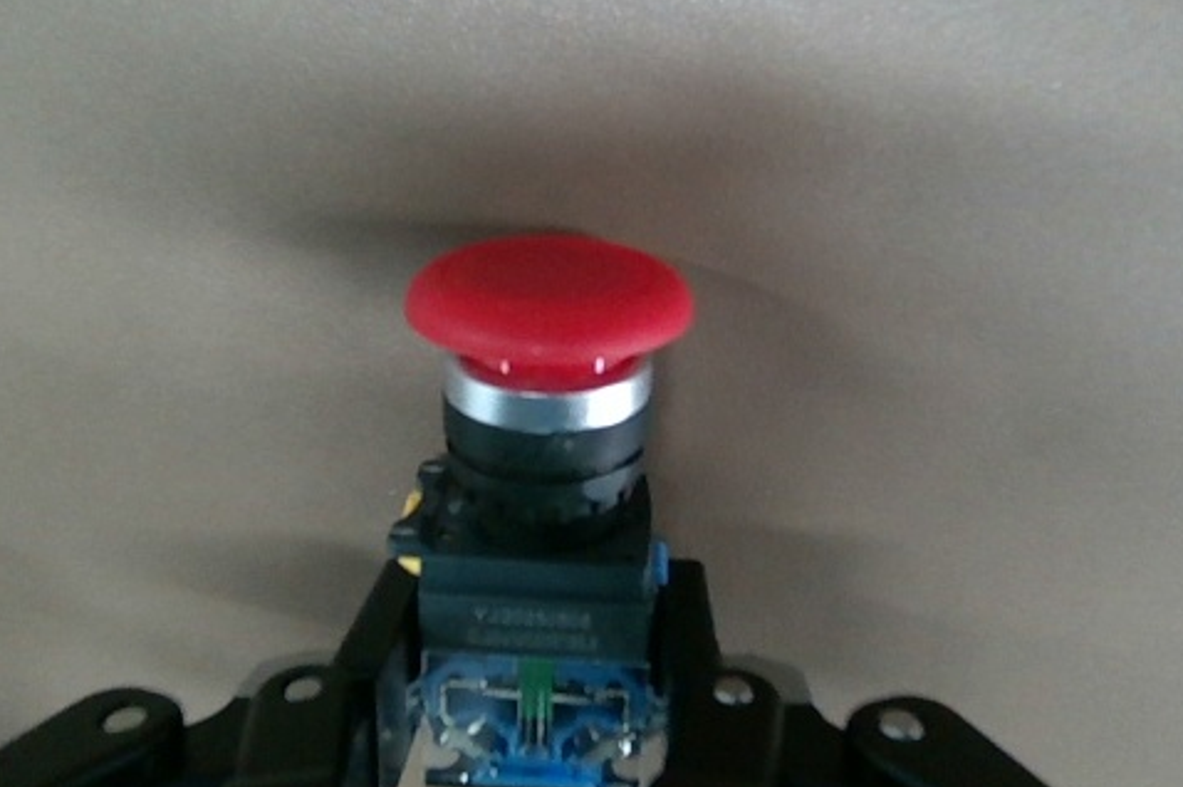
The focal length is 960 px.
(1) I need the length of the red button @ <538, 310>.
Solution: 3.8 centimeters
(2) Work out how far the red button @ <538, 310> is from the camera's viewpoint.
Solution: 12.4 centimeters
